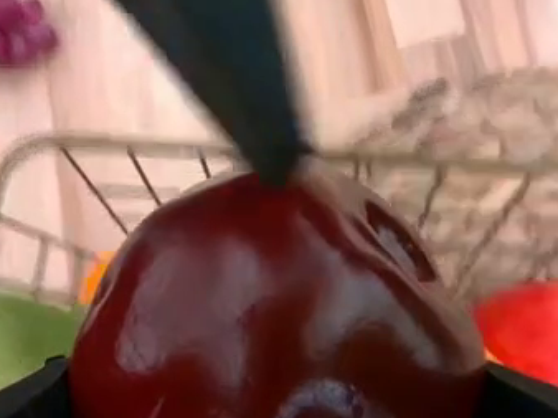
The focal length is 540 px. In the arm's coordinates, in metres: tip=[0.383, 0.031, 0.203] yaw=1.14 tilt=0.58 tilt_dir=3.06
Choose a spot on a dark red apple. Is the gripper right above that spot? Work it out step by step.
Dark red apple: pixel (273, 375)
Where the gripper would land: (282, 376)
Error right in the image: about 0.002 m
Error up in the image: about 0.000 m
Image right, in the arm's axes = (cos(yaw), sin(yaw)) = (cos(1.14), sin(1.14)) = (0.418, 0.909)
Image up, in the arm's axes = (-sin(yaw), cos(yaw)) = (-0.909, 0.418)
Move = error right * image right + error up * image up = 0.002 * (0.418, 0.909) + 0.000 * (-0.909, 0.418) = (0.001, 0.002) m
New position = tip + move = (0.383, 0.031) + (0.001, 0.002) = (0.384, 0.033) m
Distance to move = sqrt(0.001^2 + 0.002^2) = 0.002 m
Lined up (within 0.02 m)? 0.002 < 0.02, so yes
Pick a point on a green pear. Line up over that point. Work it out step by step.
Green pear: pixel (10, 344)
Where the gripper would land: (282, 376)
Error right in the image: about -0.091 m
Error up in the image: about 0.010 m
Image right, in the arm's axes = (cos(yaw), sin(yaw)) = (cos(1.14), sin(1.14)) = (0.418, 0.909)
Image up, in the arm's axes = (-sin(yaw), cos(yaw)) = (-0.909, 0.418)
Move = error right * image right + error up * image up = -0.091 * (0.418, 0.909) + 0.010 * (-0.909, 0.418) = (-0.047, -0.079) m
New position = tip + move = (0.383, 0.031) + (-0.047, -0.079) = (0.336, -0.048) m
Distance to move = sqrt((-0.047)^2 + (-0.079)^2) = 0.092 m
Lined up before moving (within 0.02 m)? 0.092 >= 0.02, so no
